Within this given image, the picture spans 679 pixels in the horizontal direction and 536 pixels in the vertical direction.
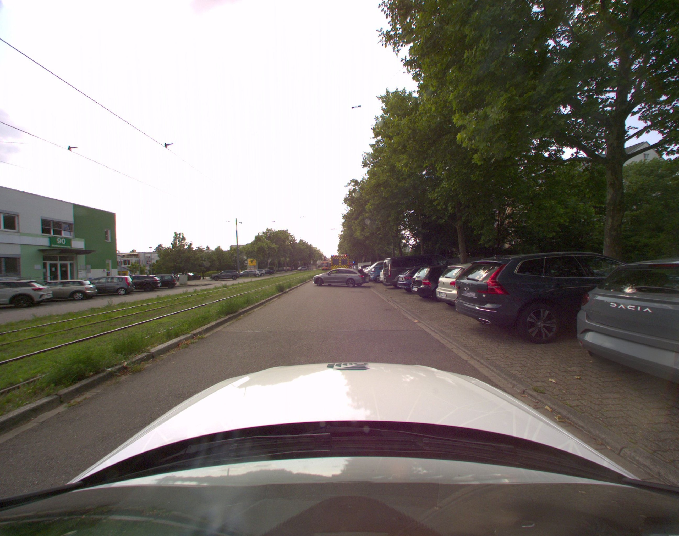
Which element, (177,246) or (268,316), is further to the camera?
(177,246)

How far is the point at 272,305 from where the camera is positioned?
10.2 m

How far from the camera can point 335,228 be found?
4814cm

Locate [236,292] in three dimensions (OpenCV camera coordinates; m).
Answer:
(-6.96, 1.64, 16.43)

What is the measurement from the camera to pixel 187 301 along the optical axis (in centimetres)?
1203

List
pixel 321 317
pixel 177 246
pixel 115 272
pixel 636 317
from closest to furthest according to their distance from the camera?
pixel 636 317 < pixel 321 317 < pixel 115 272 < pixel 177 246

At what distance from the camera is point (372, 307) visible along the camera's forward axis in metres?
9.80

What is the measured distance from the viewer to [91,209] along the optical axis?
98.7ft

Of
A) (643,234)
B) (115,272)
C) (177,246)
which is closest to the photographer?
(643,234)

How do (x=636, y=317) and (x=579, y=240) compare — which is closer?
(x=636, y=317)

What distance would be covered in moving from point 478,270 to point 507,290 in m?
1.37

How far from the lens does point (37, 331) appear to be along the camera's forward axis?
22.8 ft

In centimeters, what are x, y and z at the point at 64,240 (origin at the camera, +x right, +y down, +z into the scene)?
(-2948, -276, 2681)

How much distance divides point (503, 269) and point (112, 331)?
922cm

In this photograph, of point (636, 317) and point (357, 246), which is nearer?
point (636, 317)

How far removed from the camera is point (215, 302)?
11386 millimetres

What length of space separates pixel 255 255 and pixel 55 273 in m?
30.8

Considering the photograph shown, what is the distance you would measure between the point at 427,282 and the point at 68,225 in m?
38.1

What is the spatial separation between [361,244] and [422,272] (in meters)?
48.1

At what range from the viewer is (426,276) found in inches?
401

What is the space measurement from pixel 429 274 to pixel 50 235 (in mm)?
36909

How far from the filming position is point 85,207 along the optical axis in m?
29.2

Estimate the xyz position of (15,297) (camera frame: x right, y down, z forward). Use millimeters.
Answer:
(-18278, 1718, 14104)
